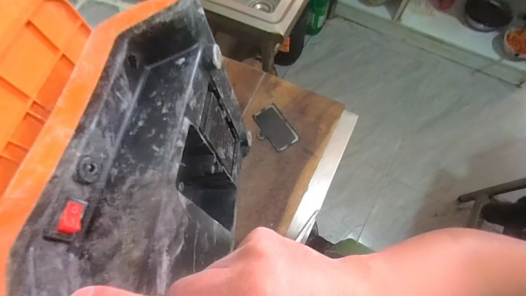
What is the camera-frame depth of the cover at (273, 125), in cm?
58.7
